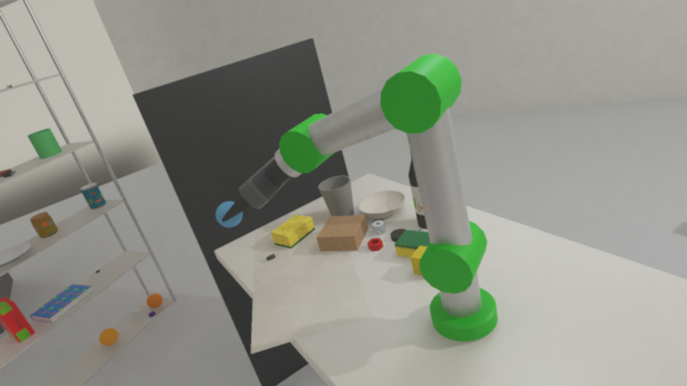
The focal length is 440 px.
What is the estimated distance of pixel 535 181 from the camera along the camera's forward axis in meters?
2.617

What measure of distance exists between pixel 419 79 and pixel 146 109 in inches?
36.30

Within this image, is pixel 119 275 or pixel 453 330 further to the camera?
pixel 119 275

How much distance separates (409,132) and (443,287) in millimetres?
266

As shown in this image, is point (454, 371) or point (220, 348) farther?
point (220, 348)

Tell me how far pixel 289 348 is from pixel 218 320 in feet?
1.996

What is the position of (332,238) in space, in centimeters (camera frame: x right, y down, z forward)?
(-2.7, 11.0, 107.5)

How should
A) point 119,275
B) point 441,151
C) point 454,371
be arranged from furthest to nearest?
point 119,275
point 454,371
point 441,151

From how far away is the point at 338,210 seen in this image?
1202mm

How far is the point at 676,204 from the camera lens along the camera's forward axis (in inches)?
82.37

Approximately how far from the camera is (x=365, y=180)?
1.437 meters

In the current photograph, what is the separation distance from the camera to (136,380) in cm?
190.3

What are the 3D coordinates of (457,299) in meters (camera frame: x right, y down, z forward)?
(0.186, 0.175, 0.728)

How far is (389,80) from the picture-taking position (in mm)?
584

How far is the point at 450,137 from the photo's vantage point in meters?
0.623

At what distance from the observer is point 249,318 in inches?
61.22

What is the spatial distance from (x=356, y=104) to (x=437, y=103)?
6.48 inches
